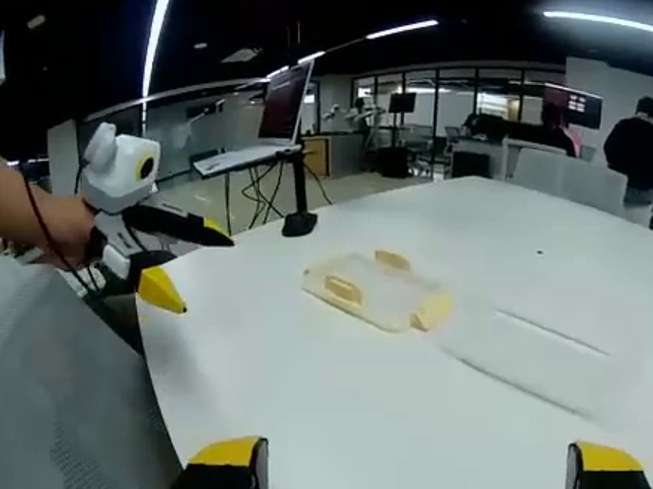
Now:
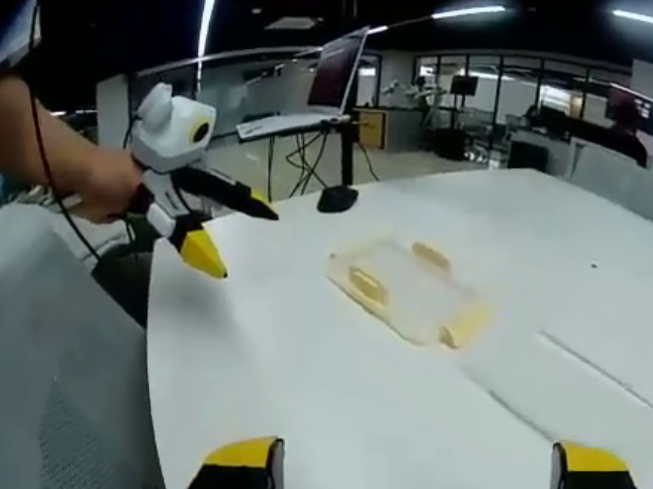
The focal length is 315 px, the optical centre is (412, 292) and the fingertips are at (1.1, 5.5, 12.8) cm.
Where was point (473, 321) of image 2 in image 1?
[439, 307]
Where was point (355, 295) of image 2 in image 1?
[332, 300]
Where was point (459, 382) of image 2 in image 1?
[436, 358]
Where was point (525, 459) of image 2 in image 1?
[503, 413]
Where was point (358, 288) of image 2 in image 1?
[334, 293]
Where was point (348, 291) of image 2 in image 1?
[324, 297]
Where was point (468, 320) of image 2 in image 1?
[434, 307]
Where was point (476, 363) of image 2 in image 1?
[447, 340]
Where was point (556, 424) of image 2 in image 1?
[526, 377]
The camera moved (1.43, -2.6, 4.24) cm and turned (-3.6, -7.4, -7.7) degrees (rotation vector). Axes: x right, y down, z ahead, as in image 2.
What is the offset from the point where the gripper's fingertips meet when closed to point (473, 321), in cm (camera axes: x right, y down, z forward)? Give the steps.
Match in image 1: (439, 307)
Lens distortion: small
Without the rotation = (439, 307) rotated by (3.6, 7.4, 7.7) degrees = (480, 294)
Disparity in y = 294 - 321 = -27 px
Pixels from centre = 294 - 292 = 2 px
Depth = (focal length * move down - pixels from centre * move ahead) / disparity = (315 * (-2.6) - 2 * 4.24) / (-27) = (-819 - 8.48) / (-27) = -827.48 / (-27) = 30.6 cm
Right of the camera = (x - centre x) * depth / focal length = (473 - 412) * 30.6 / 315 = 5.9 cm
Down from the camera = (y - centre y) * depth / focal length = (321 - 292) * 30.6 / 315 = 2.8 cm
From the fingertips = (right, down, depth) - fingertips = (5.9, 2.8, 30.6) - (1.1, 5.5, 12.8) = (4.8, -2.7, 17.8) cm
Is that point where the fingertips would close? no
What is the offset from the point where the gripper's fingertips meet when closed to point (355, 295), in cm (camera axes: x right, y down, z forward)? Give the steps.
Match in image 1: (332, 300)
Lens distortion: small
Without the rotation = (332, 300) rotated by (3.6, 7.4, 7.7) degrees = (375, 272)
Disparity in y = 272 - 295 = -23 px
Pixels from centre = 272 - 292 = -20 px
Depth = (focal length * move down - pixels from centre * move ahead) / disparity = (315 * (-2.6) - (-20) * 4.24) / (-23) = (-819 - (-84.8)) / (-23) = -734.2 / (-23) = 31.9 cm
Right of the camera = (x - centre x) * depth / focal length = (355 - 412) * 31.9 / 315 = -5.8 cm
Down from the camera = (y - centre y) * depth / focal length = (295 - 292) * 31.9 / 315 = 0.3 cm
From the fingertips = (right, down, depth) - fingertips = (-5.8, 0.3, 31.9) - (1.1, 5.5, 12.8) = (-6.9, -5.2, 19.1) cm
Is that point where the fingertips would close? no
